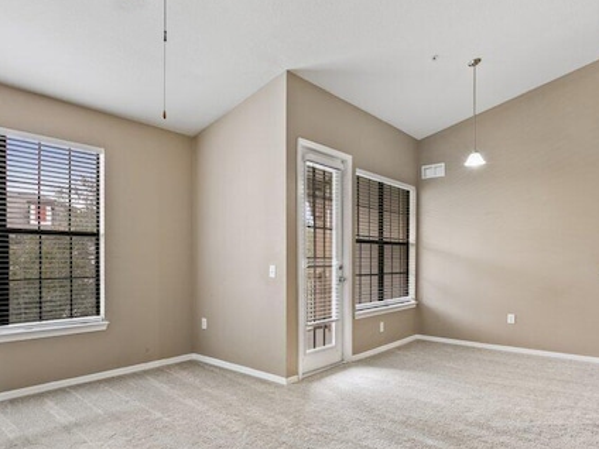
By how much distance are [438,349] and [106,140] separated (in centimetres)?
481

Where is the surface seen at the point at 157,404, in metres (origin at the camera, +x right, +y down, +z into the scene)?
(-1.20, 1.53, 3.44)

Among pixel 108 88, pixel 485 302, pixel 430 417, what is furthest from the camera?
pixel 485 302

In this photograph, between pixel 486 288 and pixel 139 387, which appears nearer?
pixel 139 387

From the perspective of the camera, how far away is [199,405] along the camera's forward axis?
3.43 m

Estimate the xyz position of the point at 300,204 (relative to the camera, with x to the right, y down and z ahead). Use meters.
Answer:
(0.00, -0.20, 4.30)

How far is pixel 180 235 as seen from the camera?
4934 millimetres

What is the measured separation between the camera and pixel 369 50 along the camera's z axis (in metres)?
4.08

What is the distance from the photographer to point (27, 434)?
9.20 ft

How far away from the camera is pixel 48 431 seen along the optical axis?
9.39 feet

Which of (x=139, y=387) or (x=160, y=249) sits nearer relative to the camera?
(x=139, y=387)

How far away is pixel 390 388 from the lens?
13.1ft

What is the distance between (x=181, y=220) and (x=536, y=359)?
181 inches

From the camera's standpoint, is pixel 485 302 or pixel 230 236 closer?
pixel 230 236

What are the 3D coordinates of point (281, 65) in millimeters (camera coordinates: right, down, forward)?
(-175, -1490, 4076)

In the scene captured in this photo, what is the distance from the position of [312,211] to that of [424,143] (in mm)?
2827

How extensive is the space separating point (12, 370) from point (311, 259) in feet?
9.70

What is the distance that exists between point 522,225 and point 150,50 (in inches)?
189

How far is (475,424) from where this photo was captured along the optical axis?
317 cm

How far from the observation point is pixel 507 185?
5735 millimetres

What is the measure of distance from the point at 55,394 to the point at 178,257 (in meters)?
1.88

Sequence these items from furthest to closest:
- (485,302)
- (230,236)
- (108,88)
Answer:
(485,302), (230,236), (108,88)

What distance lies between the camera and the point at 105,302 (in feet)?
13.7
